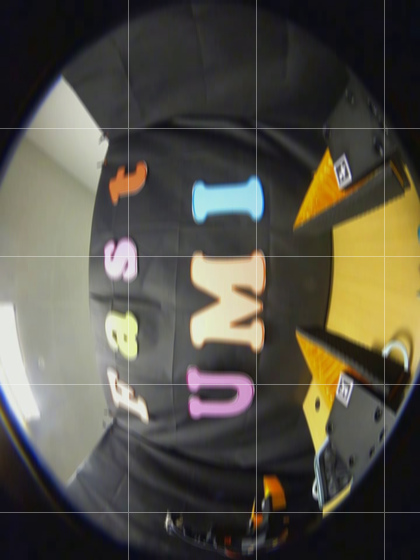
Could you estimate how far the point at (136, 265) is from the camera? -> about 32.2 inches
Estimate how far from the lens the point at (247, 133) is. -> about 26.2 inches
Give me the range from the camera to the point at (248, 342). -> about 26.9 inches
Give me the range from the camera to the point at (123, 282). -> about 33.0 inches
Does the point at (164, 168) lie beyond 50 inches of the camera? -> no
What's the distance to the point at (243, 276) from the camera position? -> about 27.9 inches
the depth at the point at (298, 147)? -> about 25.2 inches
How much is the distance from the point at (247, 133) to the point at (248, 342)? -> about 36.7 inches
